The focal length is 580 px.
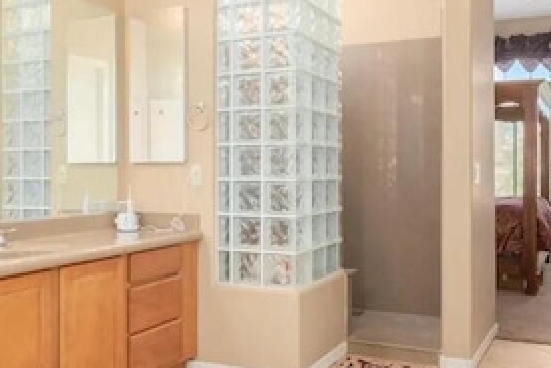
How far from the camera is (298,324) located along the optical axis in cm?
313

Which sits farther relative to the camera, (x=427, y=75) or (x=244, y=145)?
(x=427, y=75)

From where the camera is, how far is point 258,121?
3.23 metres

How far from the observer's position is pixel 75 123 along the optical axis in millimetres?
3307

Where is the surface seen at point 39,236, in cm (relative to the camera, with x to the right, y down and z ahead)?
(-120, 26, 311)

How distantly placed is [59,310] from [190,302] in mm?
909

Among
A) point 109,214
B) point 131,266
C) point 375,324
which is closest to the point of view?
point 131,266

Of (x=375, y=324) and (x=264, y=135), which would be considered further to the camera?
(x=375, y=324)

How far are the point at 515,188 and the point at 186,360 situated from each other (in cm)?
621

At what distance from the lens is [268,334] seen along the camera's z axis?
3.21 meters

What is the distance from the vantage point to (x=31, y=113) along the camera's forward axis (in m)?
3.07

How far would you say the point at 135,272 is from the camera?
2989mm

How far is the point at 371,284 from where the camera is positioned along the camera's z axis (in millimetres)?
4740

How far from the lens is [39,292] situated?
2.48 meters

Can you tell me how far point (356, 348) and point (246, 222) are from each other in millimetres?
1239

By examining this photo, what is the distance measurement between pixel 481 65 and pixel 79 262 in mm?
2560

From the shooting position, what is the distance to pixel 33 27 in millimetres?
3079

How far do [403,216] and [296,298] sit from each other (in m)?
1.76

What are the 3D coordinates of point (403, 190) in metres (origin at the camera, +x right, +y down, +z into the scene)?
(1.03, 0.05, 4.59)

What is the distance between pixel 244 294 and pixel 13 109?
59.7 inches

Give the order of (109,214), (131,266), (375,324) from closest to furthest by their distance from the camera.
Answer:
1. (131,266)
2. (109,214)
3. (375,324)

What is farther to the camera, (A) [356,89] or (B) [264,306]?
(A) [356,89]

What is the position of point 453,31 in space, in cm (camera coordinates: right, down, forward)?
(104, -89, 329)
